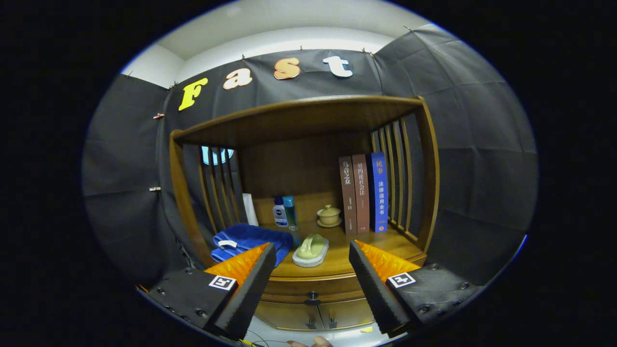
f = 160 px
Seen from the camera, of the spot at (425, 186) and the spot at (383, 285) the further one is the spot at (425, 186).
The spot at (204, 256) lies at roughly 27.8 centimeters from the camera.
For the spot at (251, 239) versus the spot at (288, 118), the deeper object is the spot at (251, 239).
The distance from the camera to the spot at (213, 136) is 32.1 centimeters.
